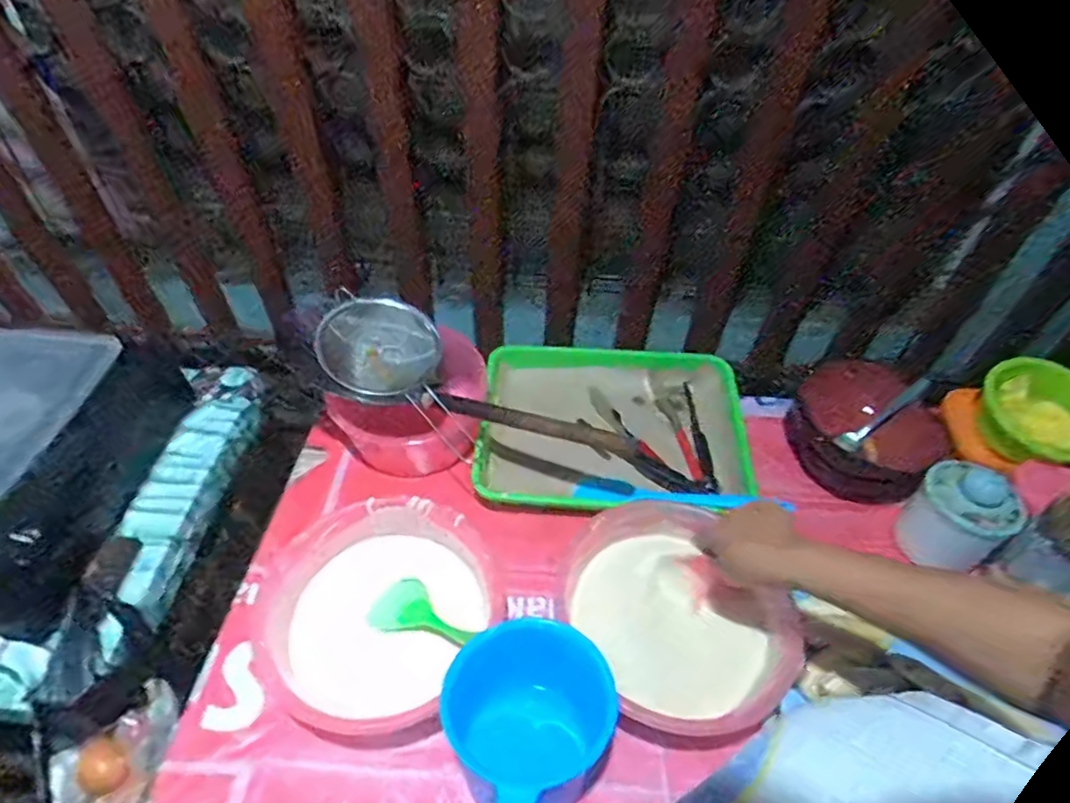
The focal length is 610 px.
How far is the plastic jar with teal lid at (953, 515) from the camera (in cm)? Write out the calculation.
Endpoints: (905, 556), (1005, 477)
Real size ≈ 14.4 cm
Size in the image = √((1005 − 905)² + (556 − 477)²) = 127 px
Depth = focal length × real size / size in the image = 610 × 14.4 / 127 = 69.2 cm
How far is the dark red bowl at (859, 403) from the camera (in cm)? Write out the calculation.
Endpoints: (785, 435), (949, 436)
Real size ≈ 21.0 cm
Size in the image = √((949 − 785)² + (436 − 435)²) = 164 px
Depth = focal length × real size / size in the image = 610 × 21.0 / 164 = 78.1 cm
